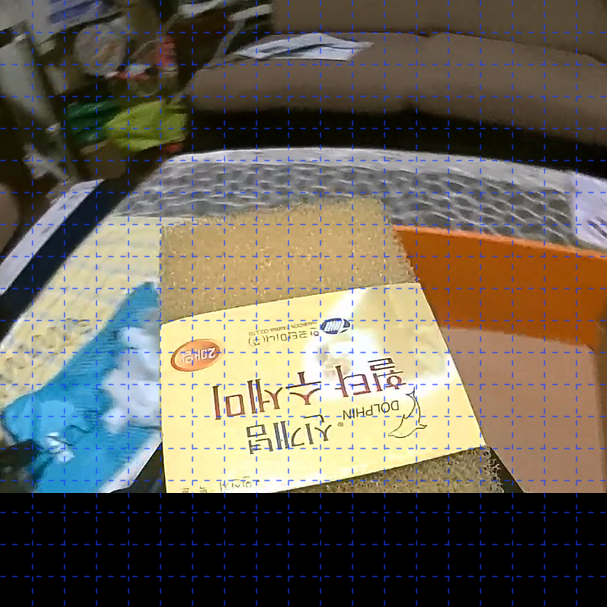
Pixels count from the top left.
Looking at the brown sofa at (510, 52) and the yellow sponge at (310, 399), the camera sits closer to the yellow sponge.
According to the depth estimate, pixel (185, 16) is 45.6 inches from the camera.
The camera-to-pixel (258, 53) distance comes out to 45.1 inches.
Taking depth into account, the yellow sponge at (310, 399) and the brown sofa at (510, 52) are 51.3 inches apart.
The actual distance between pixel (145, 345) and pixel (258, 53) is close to 40.6 inches.
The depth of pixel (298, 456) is 3.2 inches.
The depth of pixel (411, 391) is 3.6 inches.
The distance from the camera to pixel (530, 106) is 33.9 inches.
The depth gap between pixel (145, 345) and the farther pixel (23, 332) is 3.2 inches.
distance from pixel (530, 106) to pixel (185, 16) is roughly 39.2 inches
